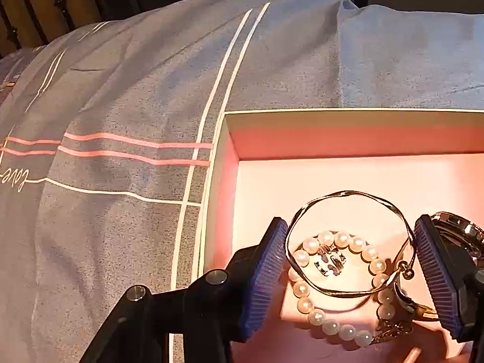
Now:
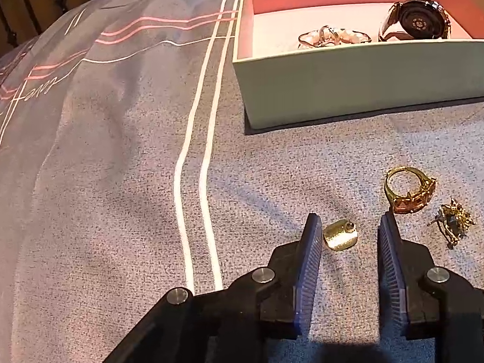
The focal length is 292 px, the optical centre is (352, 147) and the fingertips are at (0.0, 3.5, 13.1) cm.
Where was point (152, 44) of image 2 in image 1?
[115, 189]
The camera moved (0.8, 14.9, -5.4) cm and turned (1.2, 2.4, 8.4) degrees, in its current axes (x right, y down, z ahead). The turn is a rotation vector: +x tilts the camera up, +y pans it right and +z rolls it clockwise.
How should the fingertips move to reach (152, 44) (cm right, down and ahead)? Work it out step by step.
In image 1: (115, 189)
Lens distortion: too large to triangulate
Estimated depth: about 20.1 cm
Right of the camera: about -17.7 cm
Down from the camera: about -9.1 cm
From the fingertips = (right, down, depth) - fingertips = (-17.7, -9.1, 20.1) - (0.0, 3.5, 13.1) = (-17.7, -12.6, 7.0) cm
Between the fingers? no
